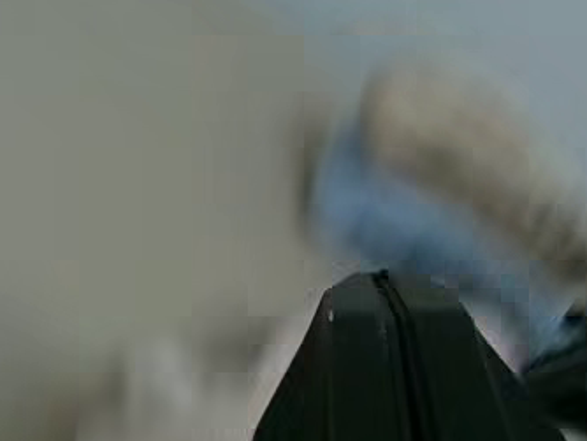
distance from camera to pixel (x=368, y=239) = 0.319 meters
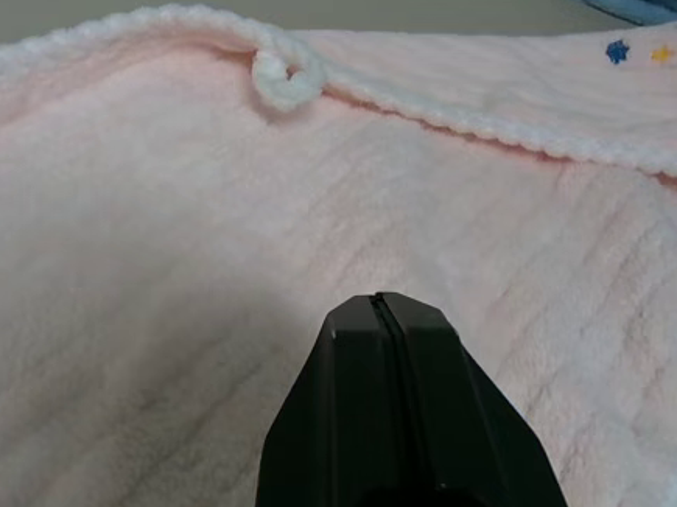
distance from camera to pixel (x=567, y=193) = 0.209 meters
